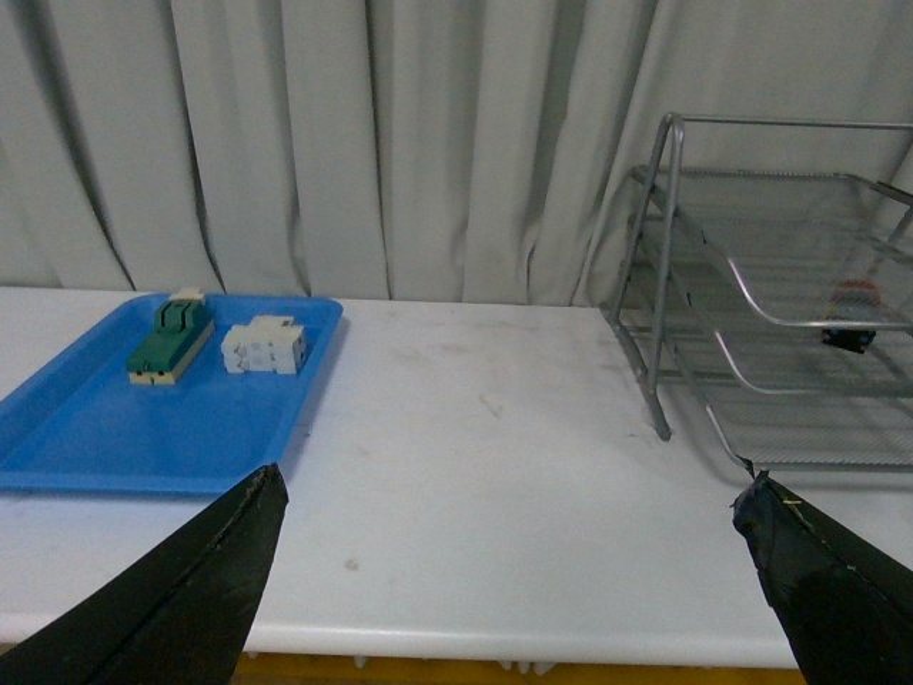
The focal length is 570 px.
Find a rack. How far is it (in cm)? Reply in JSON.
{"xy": [662, 284], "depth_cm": 52.7}
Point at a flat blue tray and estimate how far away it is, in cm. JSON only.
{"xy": [87, 430], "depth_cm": 51.8}
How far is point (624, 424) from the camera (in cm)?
54.9
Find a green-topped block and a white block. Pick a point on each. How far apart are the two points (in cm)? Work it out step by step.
Green-topped block: pixel (170, 344), depth ≈ 58.5 cm
White block: pixel (264, 347), depth ≈ 58.3 cm
Offset across the image ≈ 9.9 cm
Depth offset = 58.5 - 58.3 = 0.2 cm
Distance = √(offset across the image² + depth offset²) = √(9.9² + 0.2²) = 9.9 cm
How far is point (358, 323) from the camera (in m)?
0.704
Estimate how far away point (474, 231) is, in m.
0.692
